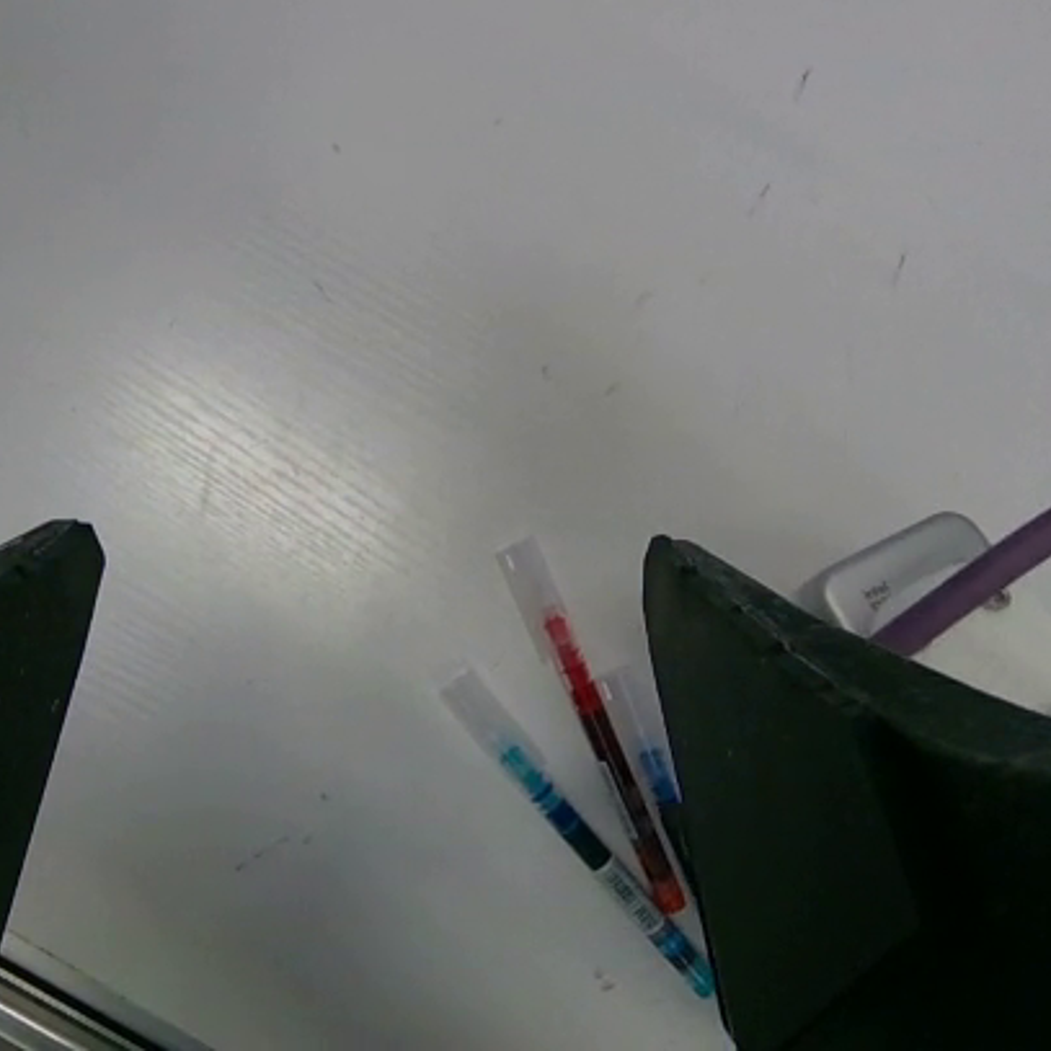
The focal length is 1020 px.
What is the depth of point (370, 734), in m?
0.355
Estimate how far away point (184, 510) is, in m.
0.359
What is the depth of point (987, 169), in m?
0.419
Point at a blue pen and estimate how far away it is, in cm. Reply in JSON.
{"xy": [466, 690], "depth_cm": 36.1}
